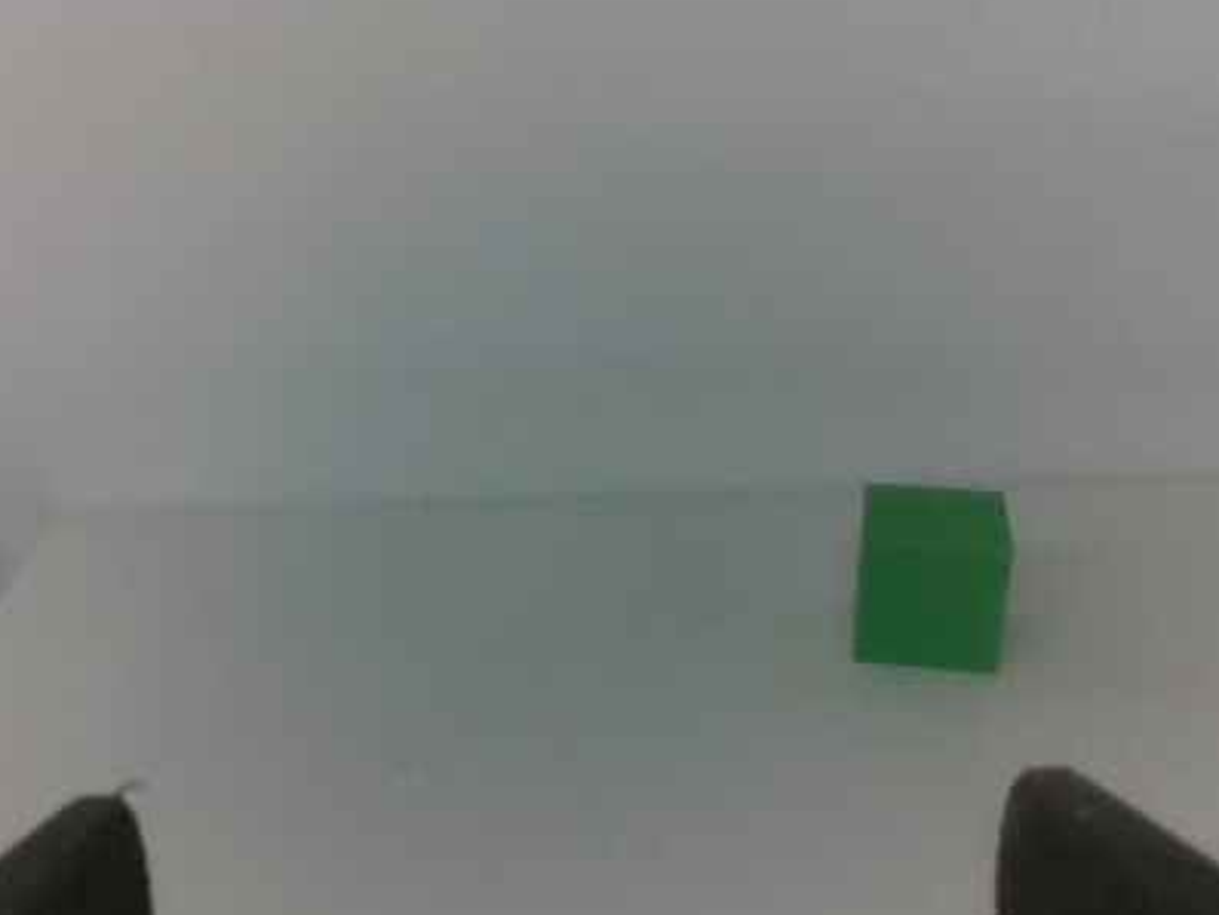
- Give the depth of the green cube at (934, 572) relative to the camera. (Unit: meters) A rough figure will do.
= 0.50
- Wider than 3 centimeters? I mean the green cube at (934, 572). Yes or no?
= yes
